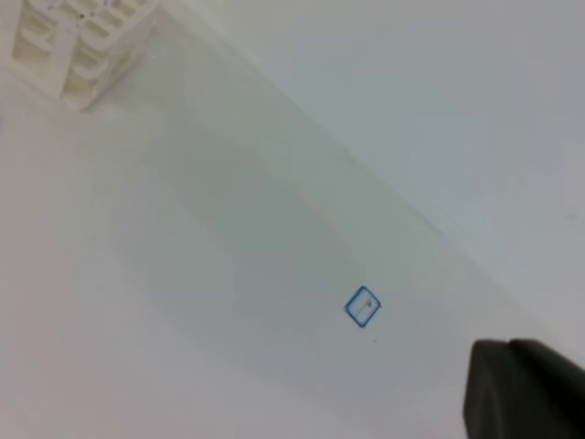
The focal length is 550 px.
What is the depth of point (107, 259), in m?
0.399
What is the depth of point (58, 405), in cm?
34.2
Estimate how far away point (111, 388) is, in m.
0.363
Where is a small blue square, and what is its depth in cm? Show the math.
Position in the image: (362, 305)
Edge pixels: (352, 298), (373, 315)
Size in pixels = sqrt((373 - 352)**2 + (315 - 298)**2) = 27 px
True size ~ 2.6 cm
Depth = focal length * true size / size in pixels = 550 * 2.6 / 27 = 53.0 cm
